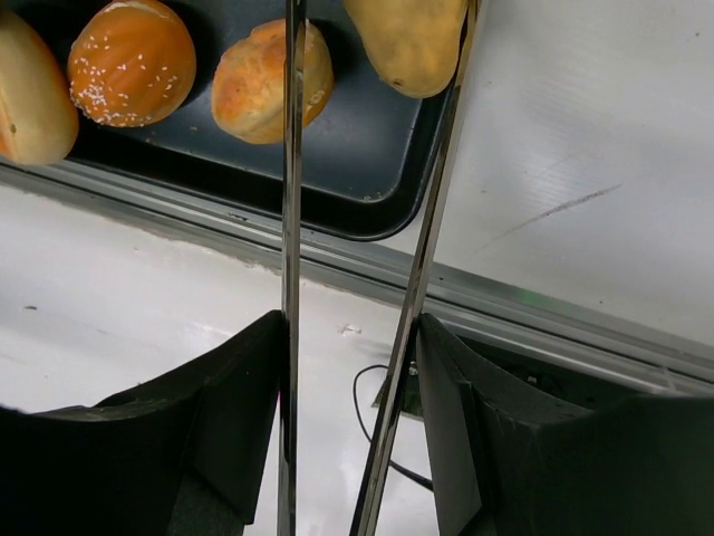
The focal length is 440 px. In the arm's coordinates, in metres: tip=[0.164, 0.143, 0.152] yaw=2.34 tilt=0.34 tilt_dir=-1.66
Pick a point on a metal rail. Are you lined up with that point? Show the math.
Metal rail: at (536, 307)
Going straight down, the gripper lands at: (410, 167)
Gap right in the image ≈ 0.095 m
Gap up in the image ≈ -0.107 m
Image right, in the arm's axes = (cos(yaw), sin(yaw)) = (cos(2.34), sin(2.34)) = (-0.696, 0.718)
Image up, in the arm's axes = (-sin(yaw), cos(yaw)) = (-0.718, -0.696)
Move = gap right × image right + gap up × image up = 0.095 × (-0.696, 0.718) + (-0.107) × (-0.718, -0.696) = (0.011, 0.143) m
New position = tip + move = (0.164, 0.143) + (0.011, 0.143) = (0.175, 0.286) m
Distance to move = √(0.011² + 0.143²) = 0.143 m
Lined up (within 0.02 m)? 0.143 ≥ 0.02, so no
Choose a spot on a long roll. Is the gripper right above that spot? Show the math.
Long roll: at (31, 101)
Going straight down, the gripper lands at: (410, 167)
Gap right in the image ≈ -0.183 m
Gap up in the image ≈ 0.044 m
Image right, in the arm's axes = (cos(yaw), sin(yaw)) = (cos(2.34), sin(2.34)) = (-0.696, 0.718)
Image up, in the arm's axes = (-sin(yaw), cos(yaw)) = (-0.718, -0.696)
Move = gap right × image right + gap up × image up = -0.183 × (-0.696, 0.718) + 0.044 × (-0.718, -0.696) = (0.096, -0.162) m
New position = tip + move = (0.164, 0.143) + (0.096, -0.162) = (0.260, -0.019) m
Distance to move = √(0.096² + (-0.162)²) = 0.188 m
Lined up (within 0.02 m)? 0.188 ≥ 0.02, so no
